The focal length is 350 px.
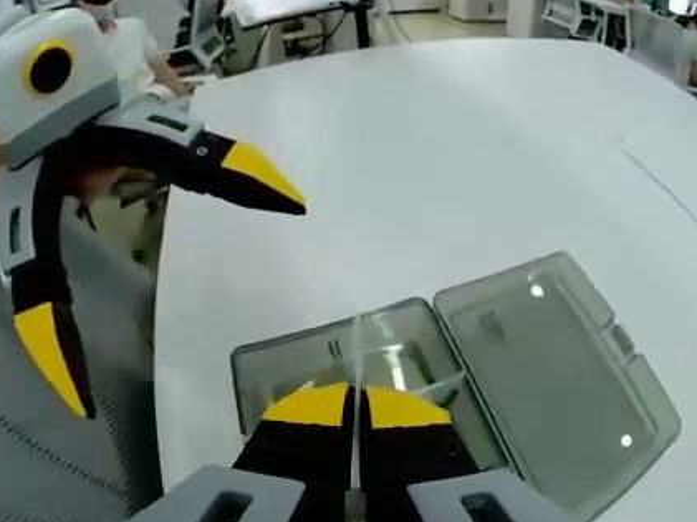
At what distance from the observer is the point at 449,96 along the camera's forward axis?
0.464 m

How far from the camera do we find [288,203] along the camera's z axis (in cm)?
16.9

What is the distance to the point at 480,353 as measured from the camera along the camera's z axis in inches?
7.36

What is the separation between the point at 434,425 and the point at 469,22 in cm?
477.8

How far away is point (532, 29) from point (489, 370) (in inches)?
148.16

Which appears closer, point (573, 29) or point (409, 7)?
point (573, 29)

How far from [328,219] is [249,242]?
0.075 metres

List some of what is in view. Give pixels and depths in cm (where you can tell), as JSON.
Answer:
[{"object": "lid", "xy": [557, 370], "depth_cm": 17.4}, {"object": "thin clear divider", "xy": [356, 340]}, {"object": "tray", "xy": [298, 363], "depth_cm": 20.2}]

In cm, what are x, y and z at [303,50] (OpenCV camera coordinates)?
(-42.9, -193.6, 280.7)

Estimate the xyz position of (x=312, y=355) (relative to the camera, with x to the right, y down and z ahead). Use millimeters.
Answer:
(-22, 56, 201)

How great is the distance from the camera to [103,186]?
0.578 ft

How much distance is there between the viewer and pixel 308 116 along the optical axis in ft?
1.493

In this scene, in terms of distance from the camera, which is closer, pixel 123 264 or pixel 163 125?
pixel 163 125

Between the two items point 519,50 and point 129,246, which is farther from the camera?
point 129,246

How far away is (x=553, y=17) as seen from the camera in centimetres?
230.1

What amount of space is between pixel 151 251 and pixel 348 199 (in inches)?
49.89

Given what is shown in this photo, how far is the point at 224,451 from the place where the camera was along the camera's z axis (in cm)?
19.0

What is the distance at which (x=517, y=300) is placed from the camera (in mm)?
209
